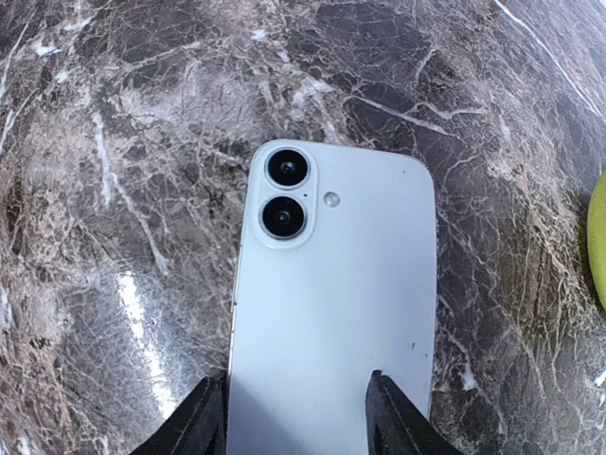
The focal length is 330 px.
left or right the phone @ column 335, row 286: right
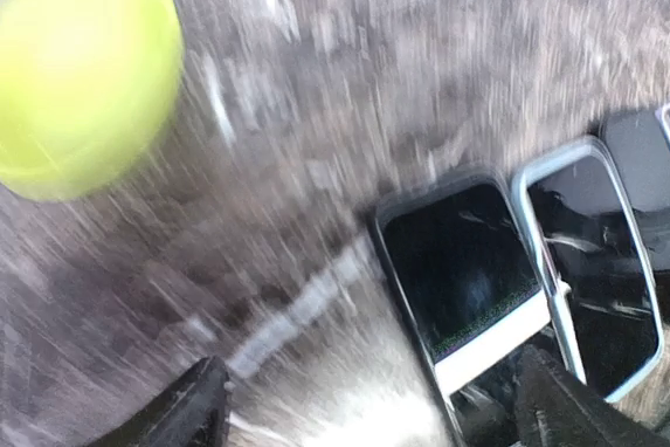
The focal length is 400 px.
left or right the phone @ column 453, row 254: right
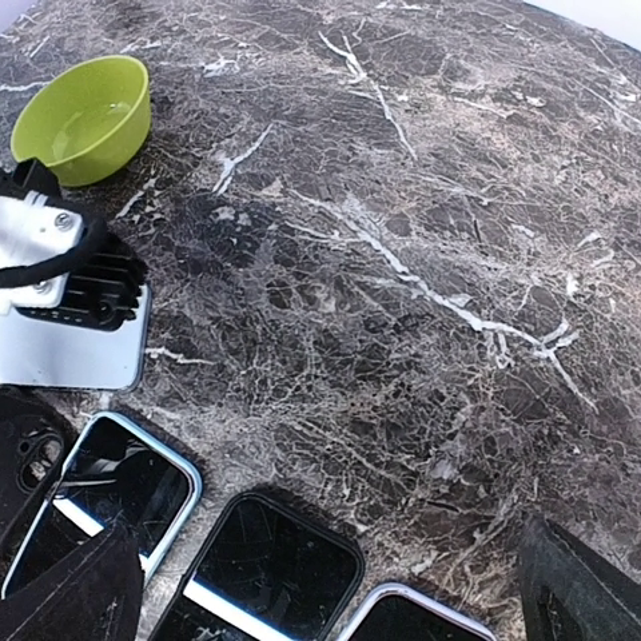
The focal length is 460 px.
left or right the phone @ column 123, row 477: left
